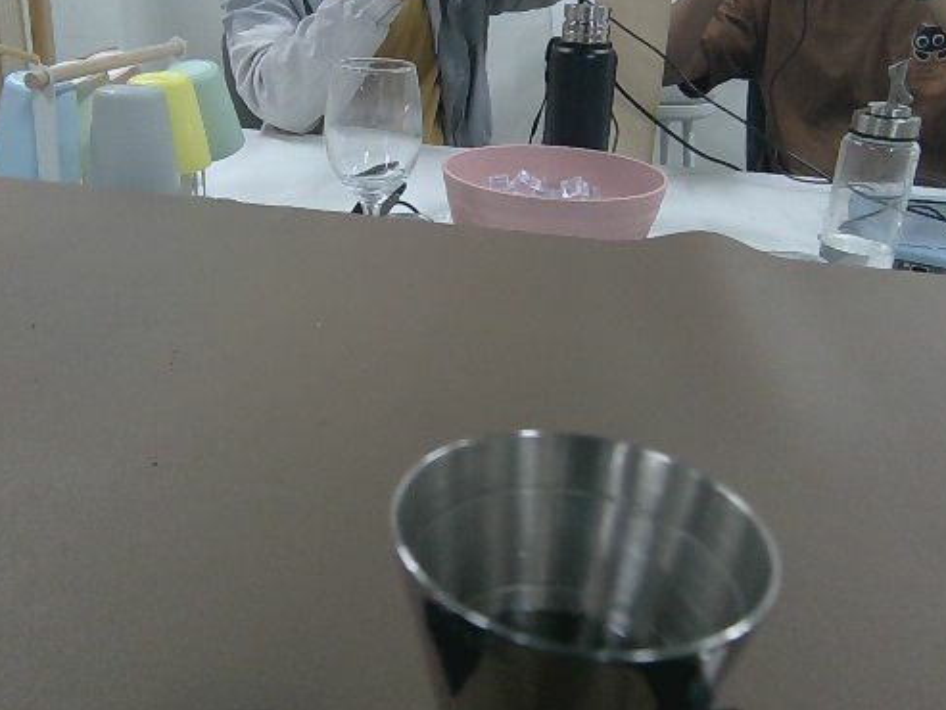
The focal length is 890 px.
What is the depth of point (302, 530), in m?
0.291
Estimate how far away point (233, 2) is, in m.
1.382
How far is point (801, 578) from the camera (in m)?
0.278
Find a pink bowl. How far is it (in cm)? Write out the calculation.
Position in the image: (488, 206)
Opposite edges: (444, 179), (660, 200)
Apparent size = sqrt((660 - 444)**2 + (200 - 179)**2) = 217 px
Actual size ~ 17.7 cm
Depth = focal length * actual size / apparent size = 890 * 17.7 / 217 = 72.6 cm
